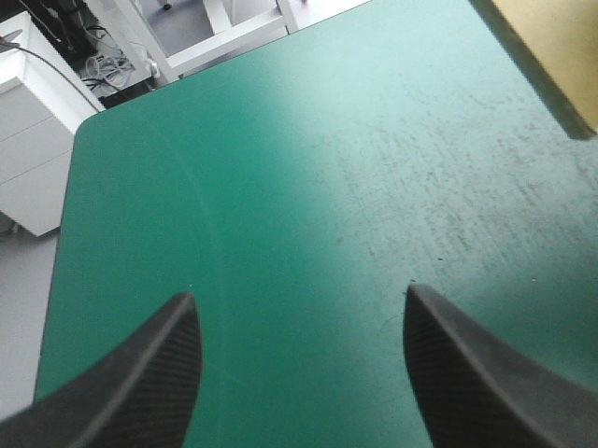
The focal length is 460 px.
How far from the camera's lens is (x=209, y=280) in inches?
17.38

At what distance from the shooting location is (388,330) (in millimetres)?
363

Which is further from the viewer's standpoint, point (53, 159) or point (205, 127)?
point (53, 159)

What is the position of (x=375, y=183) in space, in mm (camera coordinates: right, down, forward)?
(78, -17, 452)

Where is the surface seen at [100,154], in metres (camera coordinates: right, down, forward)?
(-0.256, -0.061, 0.612)

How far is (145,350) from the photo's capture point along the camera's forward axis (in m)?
0.088

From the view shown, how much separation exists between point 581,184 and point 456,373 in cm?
36.9

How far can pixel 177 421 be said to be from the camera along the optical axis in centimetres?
10.1

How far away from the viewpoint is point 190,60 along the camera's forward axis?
196.0cm

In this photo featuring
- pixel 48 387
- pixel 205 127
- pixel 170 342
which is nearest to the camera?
pixel 170 342

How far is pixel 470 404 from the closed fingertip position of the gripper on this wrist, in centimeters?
4.9

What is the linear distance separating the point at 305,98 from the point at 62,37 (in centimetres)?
191.3

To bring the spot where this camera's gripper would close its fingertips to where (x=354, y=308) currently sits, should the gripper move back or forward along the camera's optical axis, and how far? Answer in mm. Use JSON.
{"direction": "forward", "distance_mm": 261}

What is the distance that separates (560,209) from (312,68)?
33.3 cm

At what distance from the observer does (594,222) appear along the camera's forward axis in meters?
0.365

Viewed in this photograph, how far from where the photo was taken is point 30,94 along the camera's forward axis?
55.56 inches

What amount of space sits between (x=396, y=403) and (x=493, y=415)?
0.941ft

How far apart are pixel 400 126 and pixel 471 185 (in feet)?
0.343

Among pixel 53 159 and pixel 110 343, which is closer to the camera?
pixel 110 343

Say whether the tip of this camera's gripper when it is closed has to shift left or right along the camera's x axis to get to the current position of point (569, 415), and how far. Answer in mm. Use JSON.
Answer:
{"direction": "right", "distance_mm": 36}

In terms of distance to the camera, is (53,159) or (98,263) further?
(53,159)

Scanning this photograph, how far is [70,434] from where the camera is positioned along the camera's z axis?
6.2 centimetres

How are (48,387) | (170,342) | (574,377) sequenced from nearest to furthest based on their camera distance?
(170,342) → (574,377) → (48,387)

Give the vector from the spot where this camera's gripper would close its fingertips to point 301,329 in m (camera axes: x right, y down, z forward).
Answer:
(0.003, 0.076, 0.264)

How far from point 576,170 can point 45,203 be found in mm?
1755

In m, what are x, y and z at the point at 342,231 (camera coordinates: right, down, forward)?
(0.044, 0.029, 0.429)

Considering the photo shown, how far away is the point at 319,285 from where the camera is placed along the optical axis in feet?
1.325
